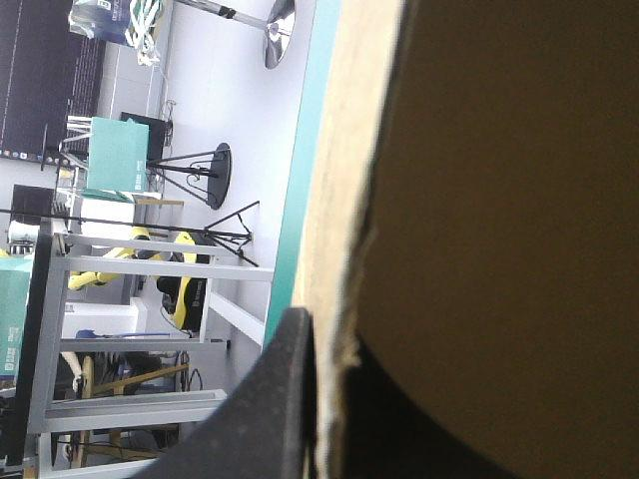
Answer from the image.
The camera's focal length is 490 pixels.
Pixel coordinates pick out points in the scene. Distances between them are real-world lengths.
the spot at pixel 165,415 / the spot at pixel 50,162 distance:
11 feet
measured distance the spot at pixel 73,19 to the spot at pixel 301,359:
9 feet
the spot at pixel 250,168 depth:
10 feet
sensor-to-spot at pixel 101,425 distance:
6 feet
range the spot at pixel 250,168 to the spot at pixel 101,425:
6 feet
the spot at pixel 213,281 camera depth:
11 feet
